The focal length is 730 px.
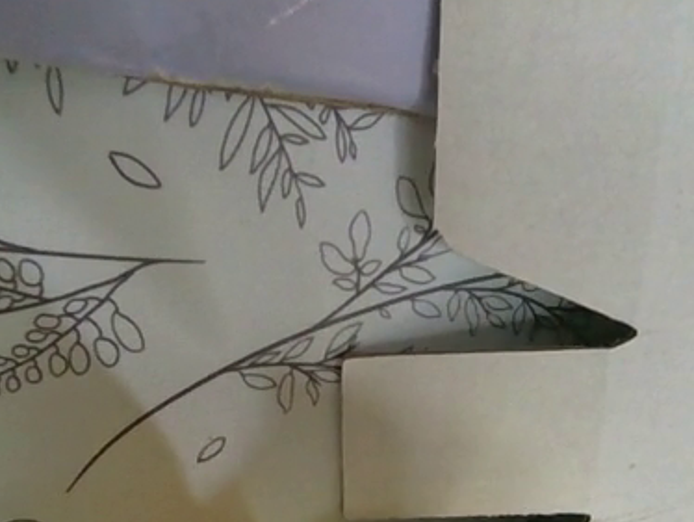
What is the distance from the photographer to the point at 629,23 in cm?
8.9

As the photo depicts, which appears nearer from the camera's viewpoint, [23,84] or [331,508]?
[23,84]

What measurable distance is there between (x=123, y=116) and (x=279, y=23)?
0.063 ft

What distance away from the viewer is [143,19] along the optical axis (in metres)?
0.074

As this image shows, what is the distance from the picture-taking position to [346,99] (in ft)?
0.273

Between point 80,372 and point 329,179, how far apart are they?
35mm

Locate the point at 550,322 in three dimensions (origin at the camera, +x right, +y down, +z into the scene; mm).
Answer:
(28, 9, 101)

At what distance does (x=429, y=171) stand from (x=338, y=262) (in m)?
0.016

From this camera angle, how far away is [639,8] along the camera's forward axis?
0.089m

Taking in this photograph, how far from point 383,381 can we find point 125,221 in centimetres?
3.7

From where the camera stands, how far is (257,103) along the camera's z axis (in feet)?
0.261

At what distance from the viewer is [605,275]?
0.095 m

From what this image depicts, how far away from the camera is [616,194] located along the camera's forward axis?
93 mm

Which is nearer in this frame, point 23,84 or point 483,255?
point 23,84

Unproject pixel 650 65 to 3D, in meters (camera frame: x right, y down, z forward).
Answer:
(0.037, -0.024, 0.091)

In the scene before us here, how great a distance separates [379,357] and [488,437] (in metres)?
0.020

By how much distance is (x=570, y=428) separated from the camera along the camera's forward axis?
0.098 metres

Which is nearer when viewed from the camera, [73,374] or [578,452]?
[73,374]

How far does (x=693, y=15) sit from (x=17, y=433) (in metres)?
0.093

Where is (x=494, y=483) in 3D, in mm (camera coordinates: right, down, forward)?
(20, 31, 98)

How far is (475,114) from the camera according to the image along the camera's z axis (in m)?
0.087
